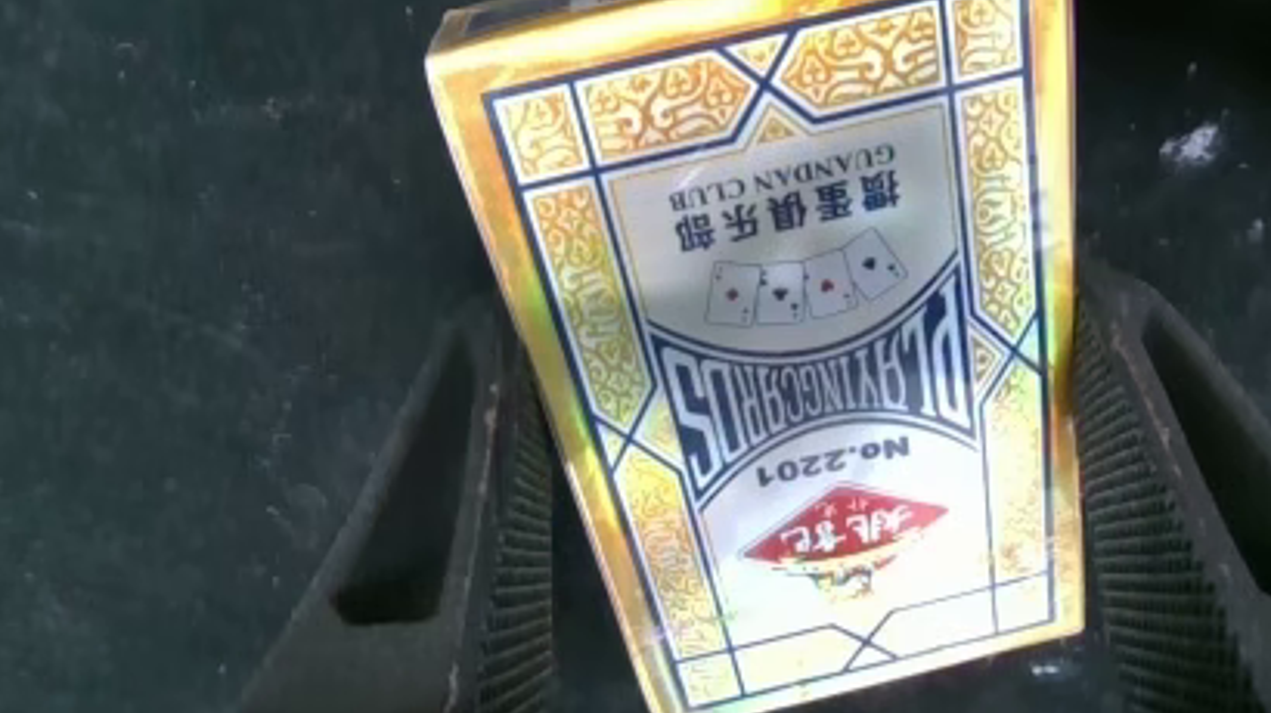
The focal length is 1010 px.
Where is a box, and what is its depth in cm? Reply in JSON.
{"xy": [754, 122], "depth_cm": 9.1}
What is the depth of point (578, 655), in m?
0.152
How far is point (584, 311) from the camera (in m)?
0.099
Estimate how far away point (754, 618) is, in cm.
12.2
